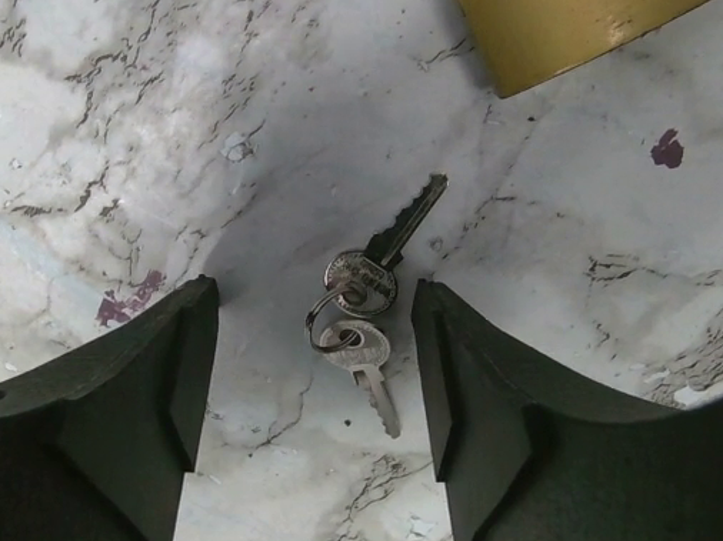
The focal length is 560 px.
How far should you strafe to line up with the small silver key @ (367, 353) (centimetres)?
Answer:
right 1.4
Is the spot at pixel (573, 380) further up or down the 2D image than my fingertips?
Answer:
down
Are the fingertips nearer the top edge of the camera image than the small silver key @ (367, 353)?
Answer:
yes
